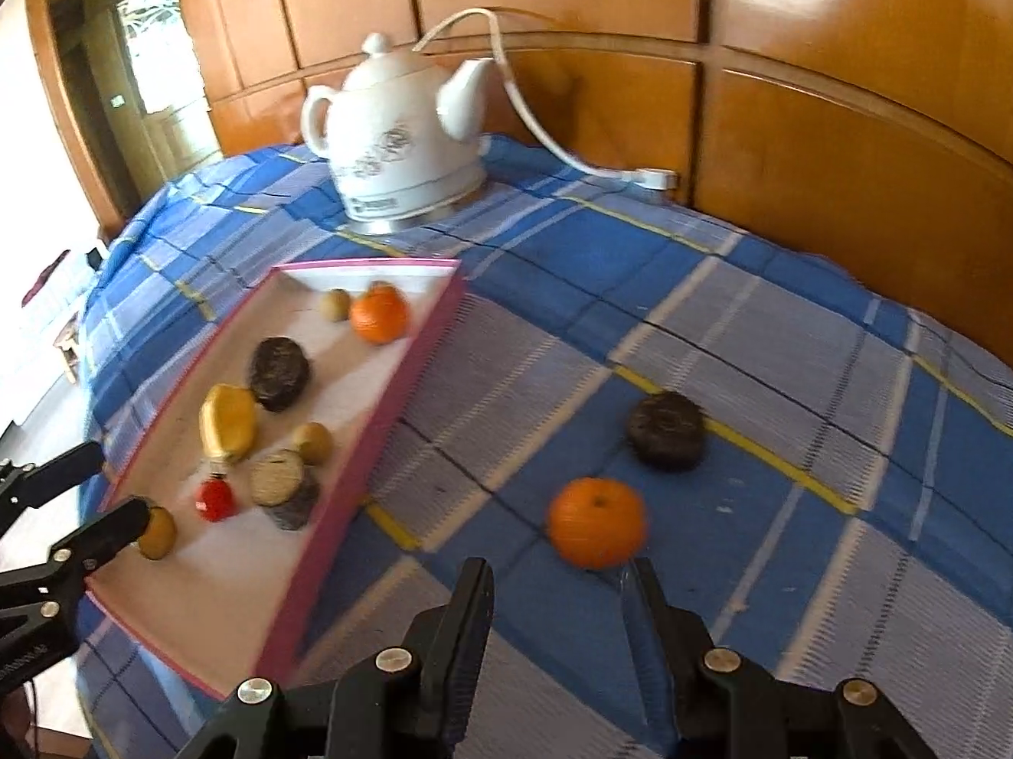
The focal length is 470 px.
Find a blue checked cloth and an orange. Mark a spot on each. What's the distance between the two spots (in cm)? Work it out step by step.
Blue checked cloth: at (887, 513), depth: about 21.4 cm
Orange: at (594, 519), depth: about 19.3 cm
Gap in the image plane: about 16.9 cm
Depth gap = 21.4 - 19.3 = 2.1 cm
Distance = sqrt(gap in the image plane^2 + depth gap^2) = sqrt(16.9^2 + 2.1^2) = 17.0 cm
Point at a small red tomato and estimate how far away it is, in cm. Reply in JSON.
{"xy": [215, 499], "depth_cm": 21.1}
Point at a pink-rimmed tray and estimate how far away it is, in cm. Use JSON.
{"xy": [223, 610], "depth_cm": 19.5}
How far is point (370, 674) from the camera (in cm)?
7.1
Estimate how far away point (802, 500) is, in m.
0.23
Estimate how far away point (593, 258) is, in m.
0.34
